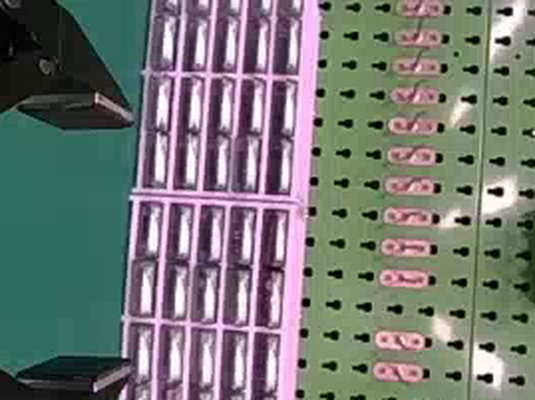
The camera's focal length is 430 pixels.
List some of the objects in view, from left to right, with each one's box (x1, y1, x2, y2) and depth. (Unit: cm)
pink plastic link: [374, 362, 426, 384]; 69.0 cm
pink plastic link: [376, 330, 426, 352]; 69.3 cm
pink plastic link: [380, 271, 432, 289]; 69.3 cm
pink plastic link: [382, 239, 432, 257]; 69.5 cm
pink plastic link: [384, 207, 434, 227]; 69.8 cm
pink plastic link: [386, 177, 438, 195]; 70.1 cm
pink plastic link: [388, 147, 438, 165]; 70.2 cm
pink plastic link: [388, 117, 440, 135]; 70.2 cm
pink plastic link: [390, 88, 440, 105]; 70.5 cm
pink plastic link: [394, 58, 442, 76]; 70.7 cm
pink plastic link: [396, 30, 442, 48]; 70.9 cm

